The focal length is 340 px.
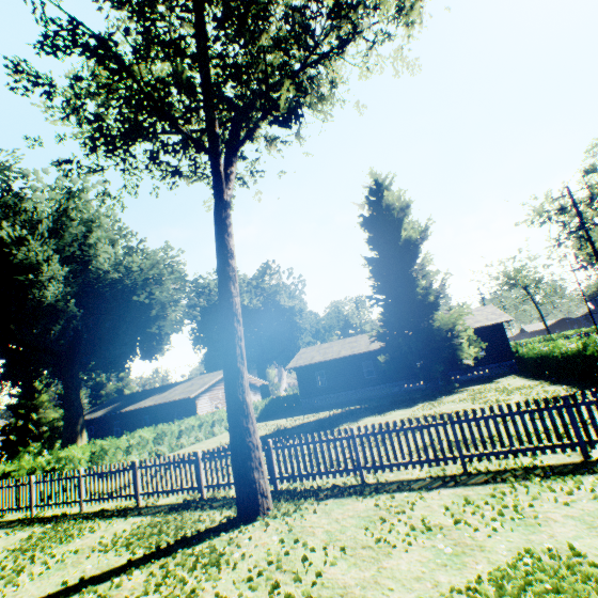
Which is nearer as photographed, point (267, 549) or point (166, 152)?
point (267, 549)

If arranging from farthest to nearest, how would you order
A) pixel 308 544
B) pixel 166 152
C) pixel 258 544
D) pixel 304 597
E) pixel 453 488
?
pixel 166 152, pixel 453 488, pixel 258 544, pixel 308 544, pixel 304 597

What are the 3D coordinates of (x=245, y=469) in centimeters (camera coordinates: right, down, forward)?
(-128, 403, 806)

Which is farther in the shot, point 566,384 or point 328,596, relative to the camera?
point 566,384

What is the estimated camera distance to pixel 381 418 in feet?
64.0

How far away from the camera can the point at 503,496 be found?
6.52 metres

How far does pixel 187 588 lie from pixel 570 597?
514cm

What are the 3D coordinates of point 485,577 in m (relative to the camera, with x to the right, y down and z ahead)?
(2.36, 3.53, 4.34)

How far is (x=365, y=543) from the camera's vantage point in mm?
5790

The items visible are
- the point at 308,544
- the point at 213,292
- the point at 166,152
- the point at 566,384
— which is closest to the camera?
the point at 308,544

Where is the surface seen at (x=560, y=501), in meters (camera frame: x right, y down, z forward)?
(4.48, 3.48, 5.89)

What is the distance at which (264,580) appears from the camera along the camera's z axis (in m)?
5.27

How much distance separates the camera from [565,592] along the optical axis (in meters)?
3.72

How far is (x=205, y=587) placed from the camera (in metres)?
5.39

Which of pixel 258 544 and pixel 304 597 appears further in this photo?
pixel 258 544

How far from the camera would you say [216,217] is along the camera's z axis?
394 inches

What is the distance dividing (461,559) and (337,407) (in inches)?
1077

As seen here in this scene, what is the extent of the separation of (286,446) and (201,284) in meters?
52.8

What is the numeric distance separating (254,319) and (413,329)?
80.3ft

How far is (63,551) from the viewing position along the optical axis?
8287mm

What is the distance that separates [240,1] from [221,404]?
3390 centimetres

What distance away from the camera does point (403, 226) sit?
2984 cm

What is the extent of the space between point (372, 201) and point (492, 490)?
28.8 m
